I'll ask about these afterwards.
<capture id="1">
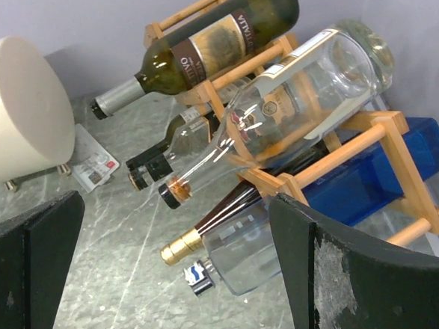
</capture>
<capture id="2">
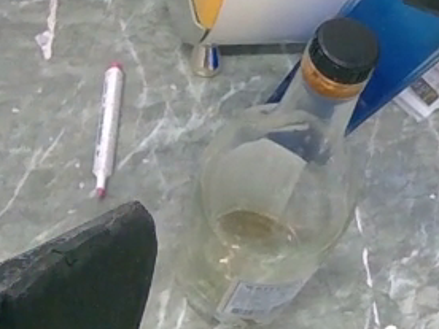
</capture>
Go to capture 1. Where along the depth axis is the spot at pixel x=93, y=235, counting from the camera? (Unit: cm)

Maybe 56 centimetres.

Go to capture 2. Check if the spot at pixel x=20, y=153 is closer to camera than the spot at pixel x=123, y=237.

No

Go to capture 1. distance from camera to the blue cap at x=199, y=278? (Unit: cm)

Its depth is about 34 centimetres.

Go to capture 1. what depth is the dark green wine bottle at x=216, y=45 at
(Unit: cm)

It's 39 centimetres away.

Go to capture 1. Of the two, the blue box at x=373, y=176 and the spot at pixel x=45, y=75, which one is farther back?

The spot at pixel x=45, y=75 is farther.

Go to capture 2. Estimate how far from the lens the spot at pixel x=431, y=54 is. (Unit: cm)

About 37 centimetres.

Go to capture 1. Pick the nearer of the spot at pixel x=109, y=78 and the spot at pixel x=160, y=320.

The spot at pixel x=160, y=320, I think.

